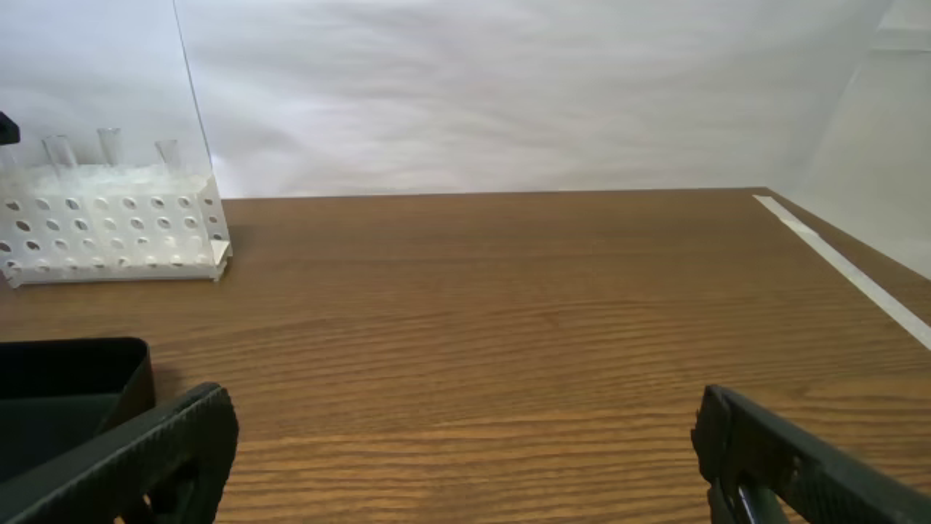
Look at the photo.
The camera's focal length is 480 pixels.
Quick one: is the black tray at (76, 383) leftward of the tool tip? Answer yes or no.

Yes

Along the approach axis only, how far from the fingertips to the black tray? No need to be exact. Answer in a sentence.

The gripper's remaining advance to be level with the black tray is 13 centimetres.

